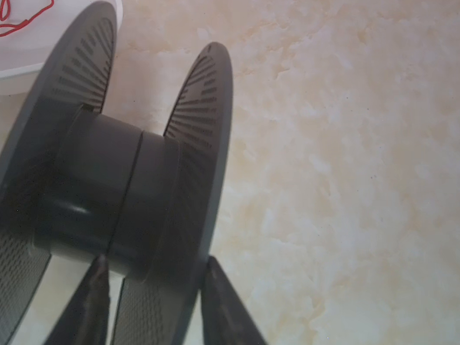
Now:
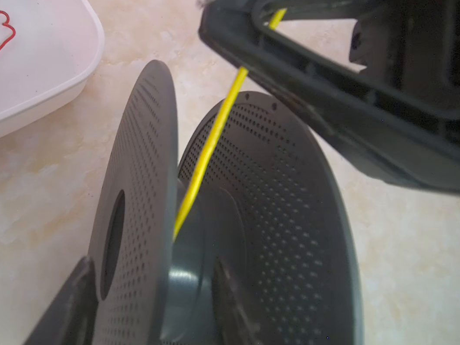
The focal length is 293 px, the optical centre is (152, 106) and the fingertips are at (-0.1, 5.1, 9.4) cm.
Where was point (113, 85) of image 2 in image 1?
[133, 70]
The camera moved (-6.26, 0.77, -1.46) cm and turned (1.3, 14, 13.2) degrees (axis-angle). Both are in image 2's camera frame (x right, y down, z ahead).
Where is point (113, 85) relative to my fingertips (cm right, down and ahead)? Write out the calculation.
Same point in image 1: (133, 70)
Lens distortion: small
With the camera's turn undone = (133, 70) rotated by (-1.3, -14, -13.2) degrees = (52, 89)
Parallax in x = 52 - 113 = -61 px
Pixels from centre = 52 - 152 = -100 px
Depth = (focal length * move right - pixels from centre * move ahead) / parallax = (293 * (-6.26) - (-100) * (-1.46)) / (-61) = (-1834.18 - 146) / (-61) = -1980.18 / (-61) = 32.5 cm
Right of the camera = (x - centre x) * depth / focal length = (113 - 152) * 32.5 / 293 = -4.3 cm
Down from the camera = (y - centre y) * depth / focal length = (85 - 106) * 32.5 / 293 = -2.3 cm
Offset = (right, down, depth) - fingertips = (-4.3, -2.3, 32.5) - (-0.1, 5.1, 9.4) = (-4.2, -7.4, 23.1) cm
Would closing now pinch that exact spot? no
